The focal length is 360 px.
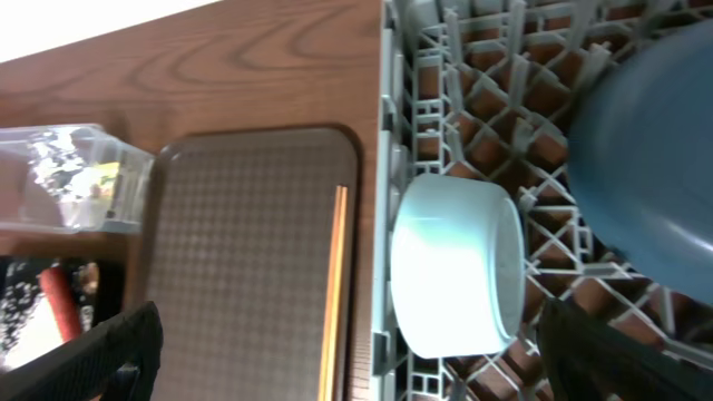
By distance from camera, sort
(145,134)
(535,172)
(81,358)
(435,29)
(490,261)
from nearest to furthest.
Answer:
(81,358) → (490,261) → (535,172) → (435,29) → (145,134)

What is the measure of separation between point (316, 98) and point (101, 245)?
0.38 metres

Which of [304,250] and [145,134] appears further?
[145,134]

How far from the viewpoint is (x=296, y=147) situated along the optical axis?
435 millimetres

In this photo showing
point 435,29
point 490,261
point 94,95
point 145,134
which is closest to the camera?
point 490,261

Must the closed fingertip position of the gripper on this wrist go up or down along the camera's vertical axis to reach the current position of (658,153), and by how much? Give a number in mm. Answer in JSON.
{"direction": "up", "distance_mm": 63}

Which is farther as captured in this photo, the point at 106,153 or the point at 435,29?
the point at 106,153

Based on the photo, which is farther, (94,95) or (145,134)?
(94,95)

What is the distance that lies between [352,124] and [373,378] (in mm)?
268

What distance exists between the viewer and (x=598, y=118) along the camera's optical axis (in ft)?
0.83

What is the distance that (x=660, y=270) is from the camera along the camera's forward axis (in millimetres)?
233

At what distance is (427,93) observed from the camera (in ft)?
1.27

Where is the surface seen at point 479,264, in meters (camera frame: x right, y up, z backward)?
(0.064, -0.033, -0.182)

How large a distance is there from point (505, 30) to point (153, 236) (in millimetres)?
491

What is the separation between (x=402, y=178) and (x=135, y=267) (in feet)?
1.27

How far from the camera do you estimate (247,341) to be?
0.41 meters

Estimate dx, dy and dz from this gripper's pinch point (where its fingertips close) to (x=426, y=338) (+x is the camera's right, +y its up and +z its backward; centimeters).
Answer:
(4.0, -4.2, -10.3)

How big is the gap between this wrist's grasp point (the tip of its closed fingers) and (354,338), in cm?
29.3

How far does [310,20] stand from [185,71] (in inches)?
8.06

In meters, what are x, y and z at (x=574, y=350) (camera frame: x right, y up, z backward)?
(0.048, -0.033, -0.078)

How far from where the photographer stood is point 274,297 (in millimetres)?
406

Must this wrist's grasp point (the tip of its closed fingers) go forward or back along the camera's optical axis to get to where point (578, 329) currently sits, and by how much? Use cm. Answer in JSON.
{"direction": "back", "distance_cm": 1.9}

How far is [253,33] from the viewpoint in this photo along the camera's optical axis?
1.633 ft

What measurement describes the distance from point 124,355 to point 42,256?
25.17 inches

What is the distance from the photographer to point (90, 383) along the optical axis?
0.225 feet

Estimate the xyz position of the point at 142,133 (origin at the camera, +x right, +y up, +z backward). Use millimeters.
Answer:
(-313, 97, -534)

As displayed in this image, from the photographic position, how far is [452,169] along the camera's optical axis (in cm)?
36.3
